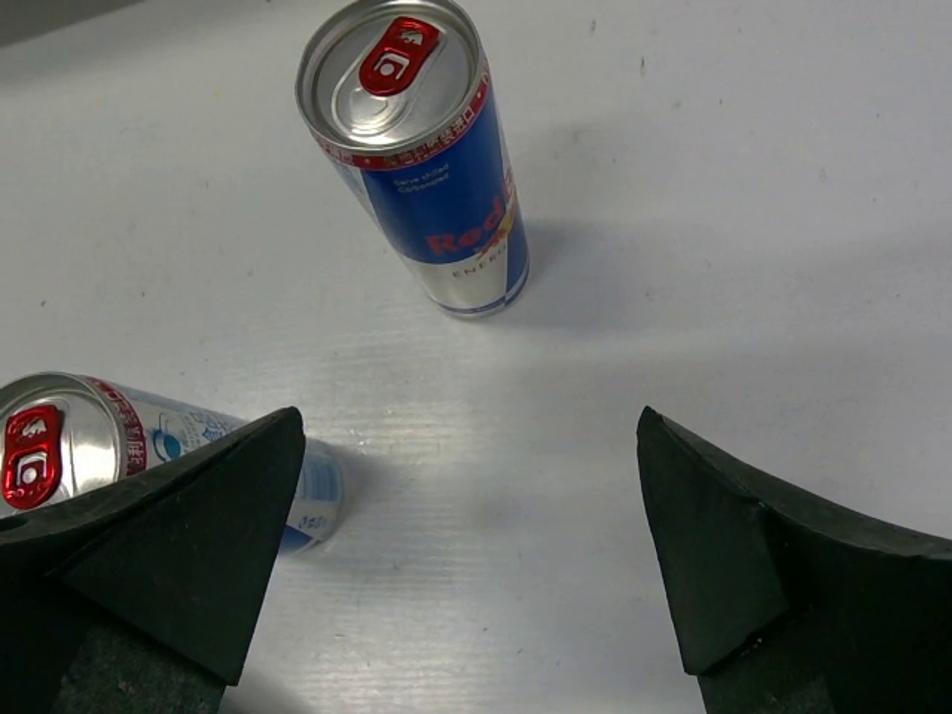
1. Quick one: fingertip distance to the slim can at <394, 82>? Use centimeters. Roughly is fine. Answer in a sentence.
That's about 9 centimeters.
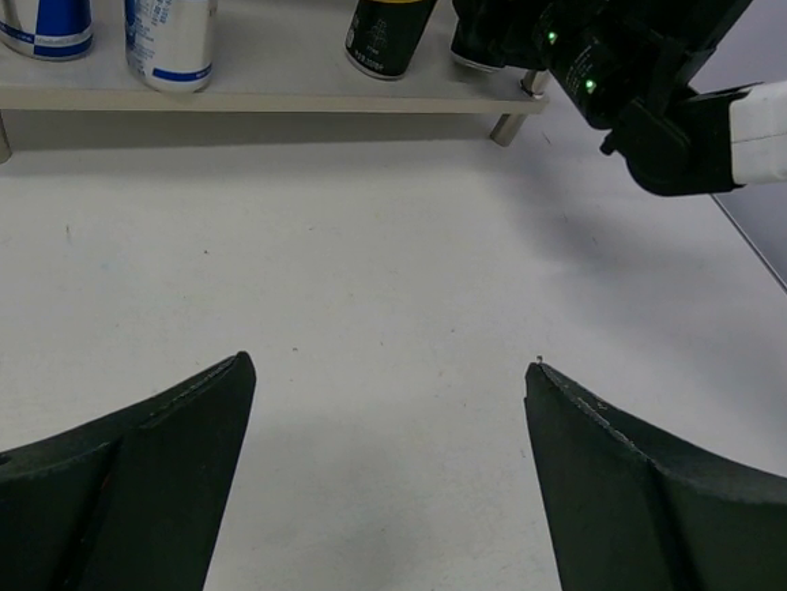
2. Quick one: fingertip distance to the can at <394, 6>? Use centimeters. Roughly is fine. Answer in a sentence.
That's about 35 centimeters.
